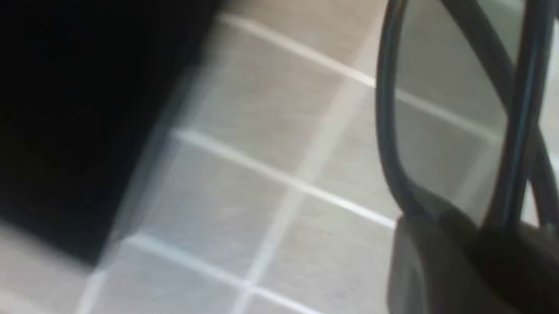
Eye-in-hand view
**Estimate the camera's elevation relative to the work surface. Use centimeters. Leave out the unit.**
20.5

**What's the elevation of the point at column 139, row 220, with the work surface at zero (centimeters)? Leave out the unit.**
0.0

